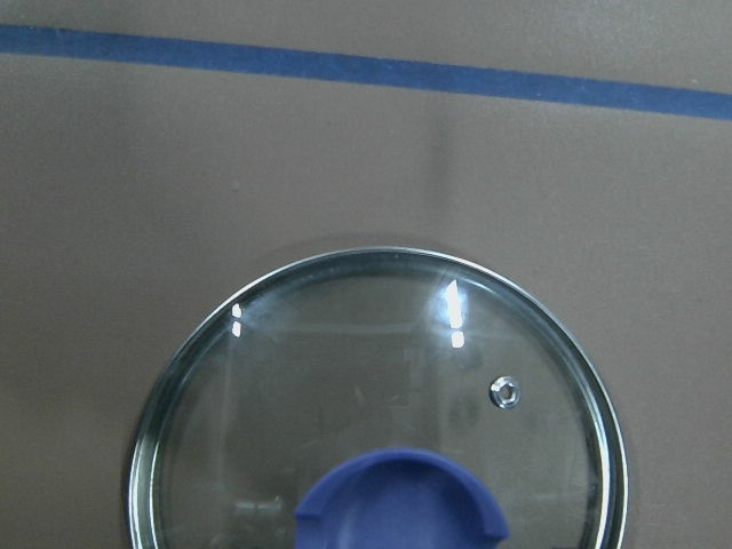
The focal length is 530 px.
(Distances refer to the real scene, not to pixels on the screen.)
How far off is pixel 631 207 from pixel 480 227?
0.06 metres

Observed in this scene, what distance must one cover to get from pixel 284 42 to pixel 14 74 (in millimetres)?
95

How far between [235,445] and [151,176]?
0.10 metres

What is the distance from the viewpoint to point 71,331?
0.612 ft

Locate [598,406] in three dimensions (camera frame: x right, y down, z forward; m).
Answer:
(0.084, 0.047, 0.192)

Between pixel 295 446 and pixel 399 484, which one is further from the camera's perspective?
pixel 295 446

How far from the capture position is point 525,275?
0.20 m

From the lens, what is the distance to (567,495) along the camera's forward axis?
0.634ft

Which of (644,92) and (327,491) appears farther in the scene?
(644,92)

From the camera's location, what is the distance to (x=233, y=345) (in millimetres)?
187

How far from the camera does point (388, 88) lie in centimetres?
19.1

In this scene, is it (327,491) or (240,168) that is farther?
(240,168)

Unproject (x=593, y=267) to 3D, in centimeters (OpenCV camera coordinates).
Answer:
(8.3, -0.4, 19.6)

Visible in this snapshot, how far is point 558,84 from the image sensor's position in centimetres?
19.5

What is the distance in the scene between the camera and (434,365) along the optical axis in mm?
192

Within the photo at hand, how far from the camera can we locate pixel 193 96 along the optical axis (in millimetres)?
188

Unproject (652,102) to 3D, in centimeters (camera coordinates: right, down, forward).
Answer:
(10.6, -6.5, 19.7)

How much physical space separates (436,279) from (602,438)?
3.29 inches

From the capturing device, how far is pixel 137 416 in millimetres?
188

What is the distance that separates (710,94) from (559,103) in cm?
5.8

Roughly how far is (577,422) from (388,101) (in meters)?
0.14
